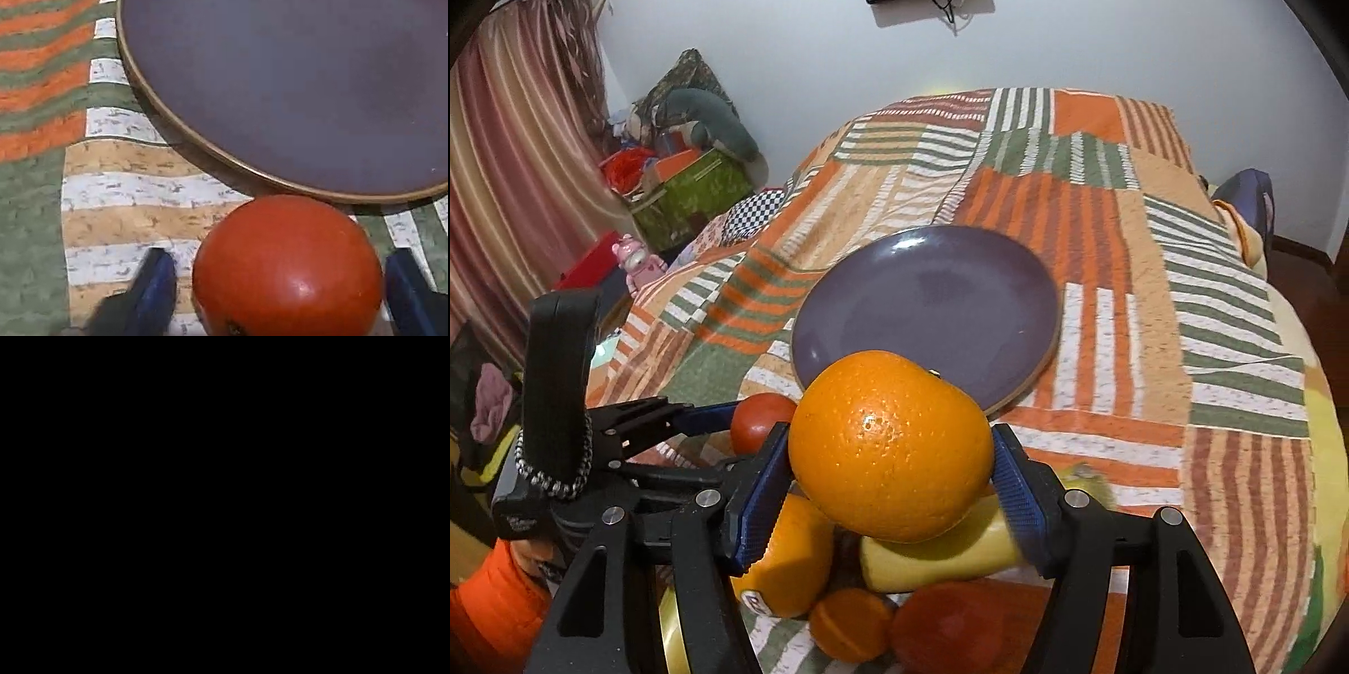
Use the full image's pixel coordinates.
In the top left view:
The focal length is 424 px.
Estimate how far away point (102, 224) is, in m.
0.125
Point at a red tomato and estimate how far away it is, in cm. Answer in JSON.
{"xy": [286, 284], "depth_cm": 9.3}
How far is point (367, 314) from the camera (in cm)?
9.9
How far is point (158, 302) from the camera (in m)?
0.094
